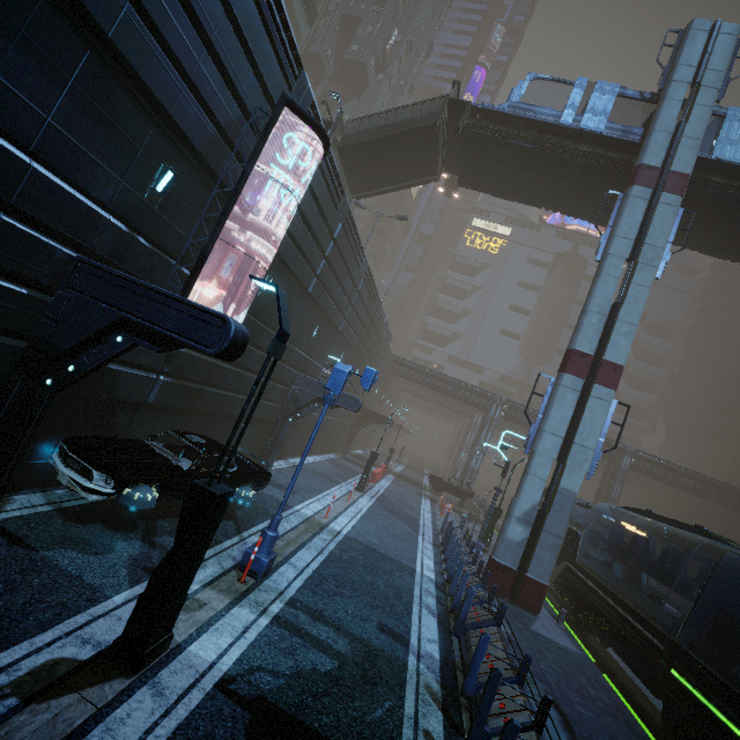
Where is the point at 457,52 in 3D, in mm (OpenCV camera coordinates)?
(18344, -66695, 77750)

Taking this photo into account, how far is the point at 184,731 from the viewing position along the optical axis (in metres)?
4.46

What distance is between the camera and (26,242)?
609 cm

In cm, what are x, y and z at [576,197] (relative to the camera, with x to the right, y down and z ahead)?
(1162, -973, 2083)

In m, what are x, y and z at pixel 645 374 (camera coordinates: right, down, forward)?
(57.25, 0.84, 76.81)

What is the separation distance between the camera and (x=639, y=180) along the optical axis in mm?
16125

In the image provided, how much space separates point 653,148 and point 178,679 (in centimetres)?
2354

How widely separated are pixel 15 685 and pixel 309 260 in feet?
45.7

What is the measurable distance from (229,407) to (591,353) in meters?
14.5

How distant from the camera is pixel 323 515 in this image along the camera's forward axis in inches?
581

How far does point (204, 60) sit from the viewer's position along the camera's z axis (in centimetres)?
778

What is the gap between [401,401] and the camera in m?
71.6

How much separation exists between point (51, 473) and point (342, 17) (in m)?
59.5

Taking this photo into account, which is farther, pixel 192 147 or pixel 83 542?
pixel 192 147

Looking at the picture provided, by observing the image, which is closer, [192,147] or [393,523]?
[192,147]

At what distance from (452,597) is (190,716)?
358 inches

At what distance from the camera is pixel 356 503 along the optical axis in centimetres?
1911

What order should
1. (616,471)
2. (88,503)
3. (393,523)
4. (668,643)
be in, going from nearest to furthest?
(88,503) < (668,643) < (393,523) < (616,471)

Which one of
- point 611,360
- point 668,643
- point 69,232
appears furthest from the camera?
point 611,360

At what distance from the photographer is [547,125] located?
18.3 meters

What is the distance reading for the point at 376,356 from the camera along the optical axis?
34625 mm

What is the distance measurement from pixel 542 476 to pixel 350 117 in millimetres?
48411

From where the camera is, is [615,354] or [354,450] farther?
[354,450]
